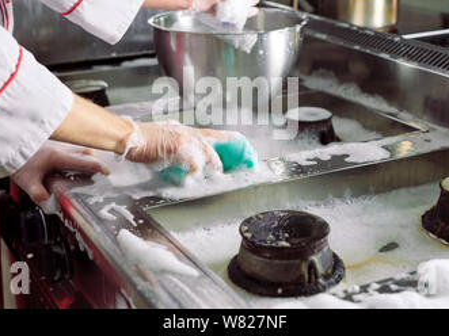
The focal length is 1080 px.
**Do you think the round burner ring at (285,255) or the stainless steel bowl at (225,50) is closer to the camera?**
The round burner ring

**Planning a pinch grasp on the round burner ring at (285,255): how wide is it?**
0.13 metres

**What's the distance from my viewpoint to the latex glove at (174,145)?**
1.56 metres

